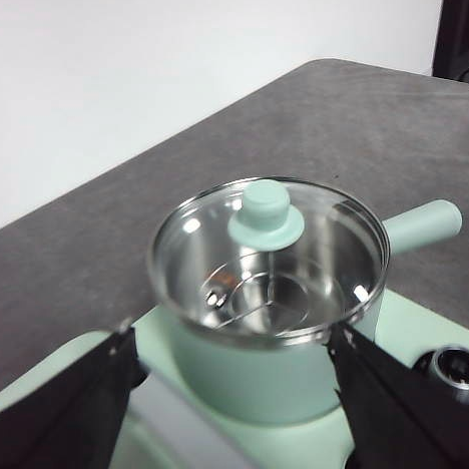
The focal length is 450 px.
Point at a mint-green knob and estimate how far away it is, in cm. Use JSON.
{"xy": [269, 223], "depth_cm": 27.9}
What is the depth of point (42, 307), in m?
0.48
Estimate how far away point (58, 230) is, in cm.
58.7
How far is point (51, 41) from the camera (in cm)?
56.5
